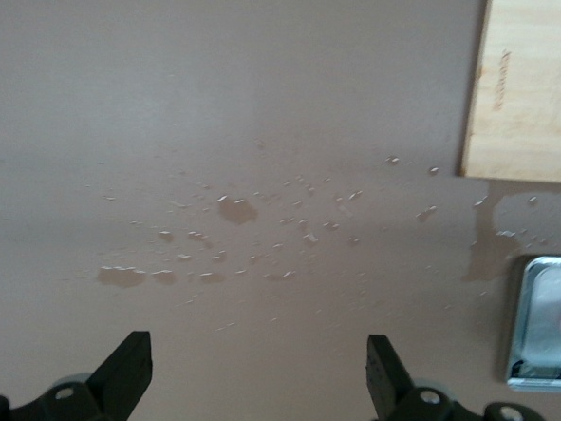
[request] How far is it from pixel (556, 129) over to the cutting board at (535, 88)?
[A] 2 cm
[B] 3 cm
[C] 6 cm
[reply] C
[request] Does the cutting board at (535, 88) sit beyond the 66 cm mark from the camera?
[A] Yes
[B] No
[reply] B
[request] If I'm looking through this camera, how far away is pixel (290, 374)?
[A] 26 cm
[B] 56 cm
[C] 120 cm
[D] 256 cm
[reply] B
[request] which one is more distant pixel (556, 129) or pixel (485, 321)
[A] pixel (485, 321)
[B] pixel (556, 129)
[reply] A
